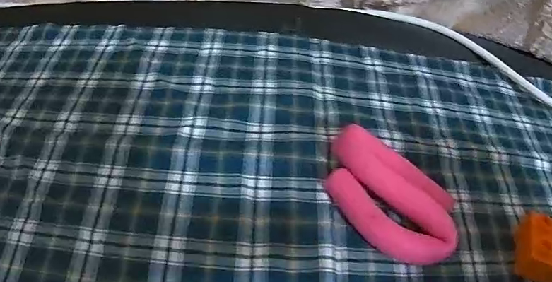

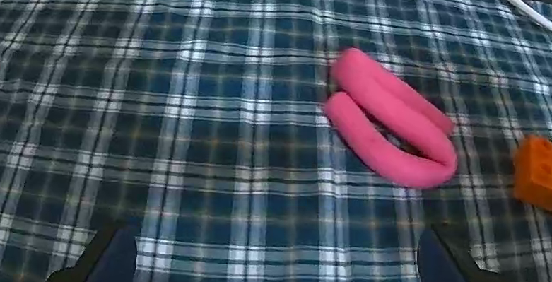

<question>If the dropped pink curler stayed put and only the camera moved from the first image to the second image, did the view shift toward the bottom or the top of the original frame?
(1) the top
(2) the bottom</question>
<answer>(2)</answer>
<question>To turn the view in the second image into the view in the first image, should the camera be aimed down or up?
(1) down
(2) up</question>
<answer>(2)</answer>
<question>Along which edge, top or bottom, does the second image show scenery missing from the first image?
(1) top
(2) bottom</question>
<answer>(2)</answer>
